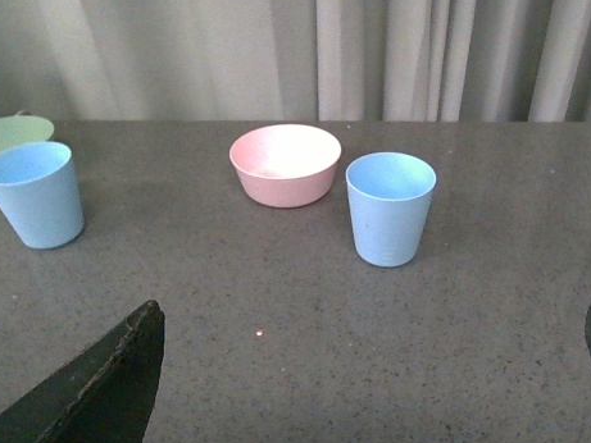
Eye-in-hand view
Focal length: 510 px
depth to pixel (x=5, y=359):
0.400 m.
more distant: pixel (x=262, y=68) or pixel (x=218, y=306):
Pixel (x=262, y=68).
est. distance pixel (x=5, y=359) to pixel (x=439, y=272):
0.353 m.
